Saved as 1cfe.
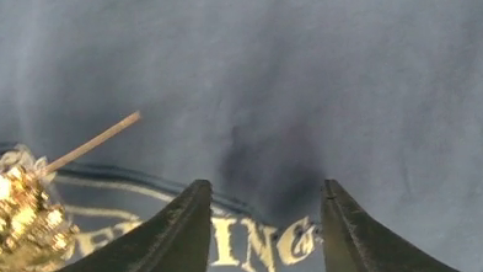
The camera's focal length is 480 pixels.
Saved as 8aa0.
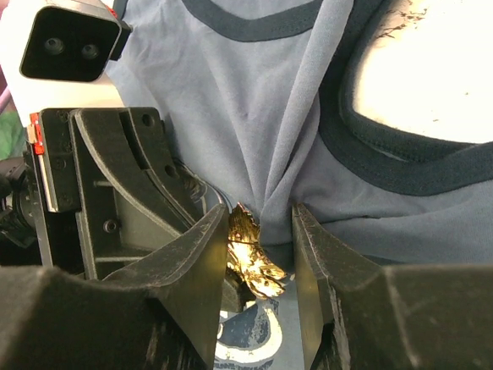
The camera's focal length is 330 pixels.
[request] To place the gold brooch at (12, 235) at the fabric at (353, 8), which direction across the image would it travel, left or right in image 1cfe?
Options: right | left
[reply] right
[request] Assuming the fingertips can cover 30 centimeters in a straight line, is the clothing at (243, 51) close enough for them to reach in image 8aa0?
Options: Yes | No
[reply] Yes
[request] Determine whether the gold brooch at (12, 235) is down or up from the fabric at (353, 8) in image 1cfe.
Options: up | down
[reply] down
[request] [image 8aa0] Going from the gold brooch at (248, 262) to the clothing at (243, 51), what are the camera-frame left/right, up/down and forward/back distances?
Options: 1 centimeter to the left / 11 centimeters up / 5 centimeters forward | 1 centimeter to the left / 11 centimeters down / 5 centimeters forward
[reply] 1 centimeter to the left / 11 centimeters up / 5 centimeters forward
